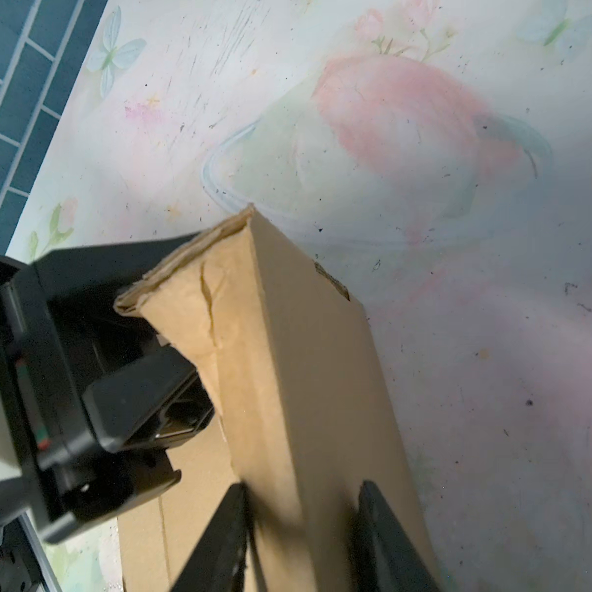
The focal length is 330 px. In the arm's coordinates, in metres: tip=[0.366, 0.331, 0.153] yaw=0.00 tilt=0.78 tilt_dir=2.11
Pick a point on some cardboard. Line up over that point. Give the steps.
Cardboard: pixel (268, 325)
Where the gripper would land: (295, 501)
Error right in the picture ~ 0.003 m
Error up in the picture ~ 0.044 m
Picture right, in the arm's axes = (cos(yaw), sin(yaw)) = (cos(0.00), sin(0.00)) = (1.000, 0.000)
Picture up, in the arm's axes = (-sin(yaw), cos(yaw)) = (0.000, 1.000)
Move = error right * picture right + error up * picture up = 0.003 * (1.000, 0.000) + 0.044 * (0.000, 1.000) = (0.003, 0.044) m
Goal = tip + move = (0.366, 0.331) + (0.003, 0.044) = (0.369, 0.375) m
Length of the move = sqrt(0.003**2 + 0.044**2) = 0.044 m
Lined up before moving (within 0.02 m)? 0.044 >= 0.02, so no
